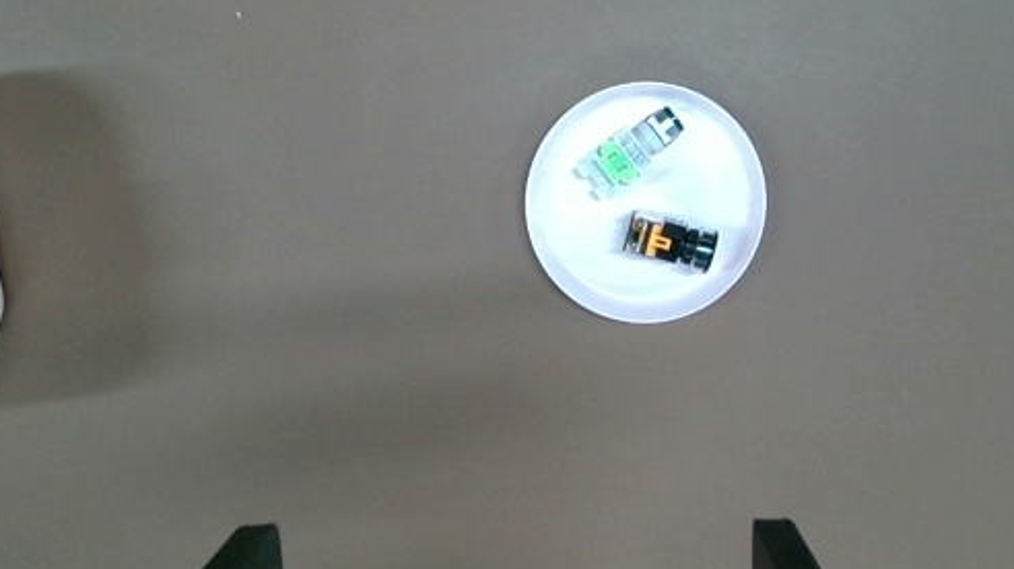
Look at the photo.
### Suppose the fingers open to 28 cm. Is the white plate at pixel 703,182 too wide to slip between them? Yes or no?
no

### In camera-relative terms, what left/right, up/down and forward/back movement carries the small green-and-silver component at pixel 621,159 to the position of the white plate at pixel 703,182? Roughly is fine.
right: 7 cm / down: 1 cm / forward: 3 cm

